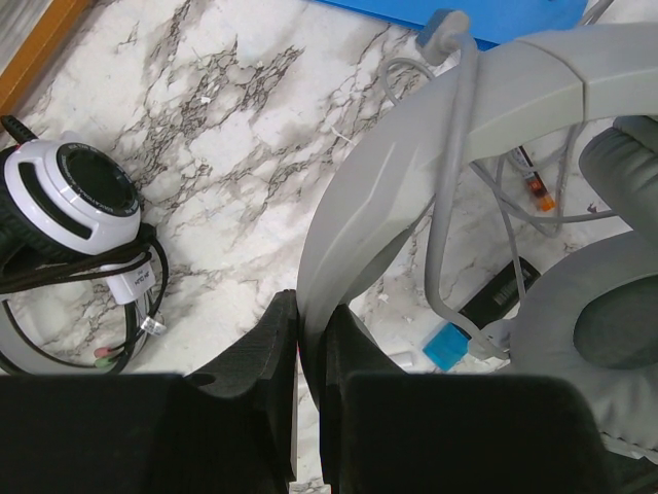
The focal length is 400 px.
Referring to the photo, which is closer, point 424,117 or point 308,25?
point 424,117

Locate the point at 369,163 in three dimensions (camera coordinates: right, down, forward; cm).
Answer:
(0.9, -2.2, 10.2)

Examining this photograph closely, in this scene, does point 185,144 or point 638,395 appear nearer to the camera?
point 638,395

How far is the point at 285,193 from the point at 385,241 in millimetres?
250

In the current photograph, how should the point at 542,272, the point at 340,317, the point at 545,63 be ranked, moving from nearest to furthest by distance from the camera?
the point at 545,63
the point at 340,317
the point at 542,272

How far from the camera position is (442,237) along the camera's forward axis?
0.099m

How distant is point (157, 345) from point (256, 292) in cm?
10.9

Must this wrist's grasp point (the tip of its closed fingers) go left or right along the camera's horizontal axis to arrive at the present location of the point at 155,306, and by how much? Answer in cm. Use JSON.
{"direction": "left", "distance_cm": 13.4}

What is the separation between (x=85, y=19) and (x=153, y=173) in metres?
0.147

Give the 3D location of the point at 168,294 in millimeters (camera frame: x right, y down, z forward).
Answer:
(-148, 39, 362)

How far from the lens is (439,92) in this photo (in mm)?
95

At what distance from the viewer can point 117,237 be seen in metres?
0.300

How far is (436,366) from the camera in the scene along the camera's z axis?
0.330m

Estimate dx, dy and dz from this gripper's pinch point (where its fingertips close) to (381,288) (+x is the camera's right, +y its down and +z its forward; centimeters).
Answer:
(4.7, 1.1, 18.2)

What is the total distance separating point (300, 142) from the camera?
0.331m

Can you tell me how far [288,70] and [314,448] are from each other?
0.323 m

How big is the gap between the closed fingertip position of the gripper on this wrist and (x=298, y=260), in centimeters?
19.3

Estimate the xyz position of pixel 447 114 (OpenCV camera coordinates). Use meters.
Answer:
(0.026, -0.031, 0.091)

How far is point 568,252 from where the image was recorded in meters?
0.308

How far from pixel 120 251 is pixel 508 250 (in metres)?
0.300

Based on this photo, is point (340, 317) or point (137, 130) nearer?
point (340, 317)

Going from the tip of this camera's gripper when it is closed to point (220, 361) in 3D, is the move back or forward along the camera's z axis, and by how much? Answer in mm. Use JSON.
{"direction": "back", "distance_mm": 65}

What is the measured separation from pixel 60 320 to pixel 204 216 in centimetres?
18.0

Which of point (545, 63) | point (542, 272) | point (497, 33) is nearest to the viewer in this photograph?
point (545, 63)

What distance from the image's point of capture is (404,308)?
0.331 meters

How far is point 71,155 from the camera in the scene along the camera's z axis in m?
0.287

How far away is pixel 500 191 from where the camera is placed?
31.0 cm
